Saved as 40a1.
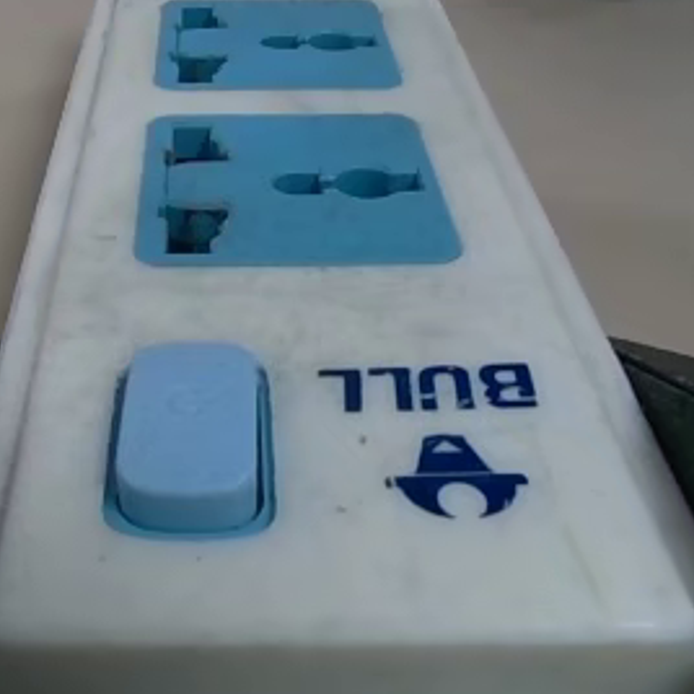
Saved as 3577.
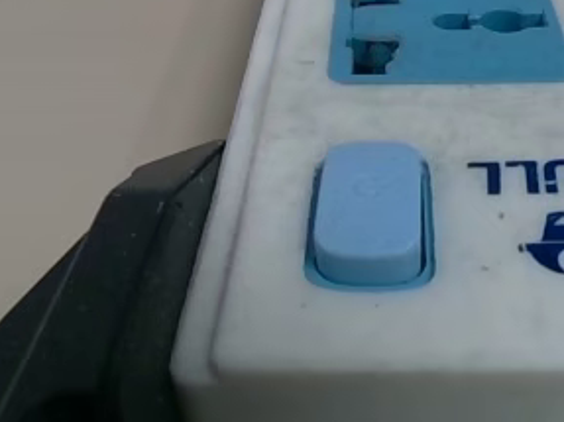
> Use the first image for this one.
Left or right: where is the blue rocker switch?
left
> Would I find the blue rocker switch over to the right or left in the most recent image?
right
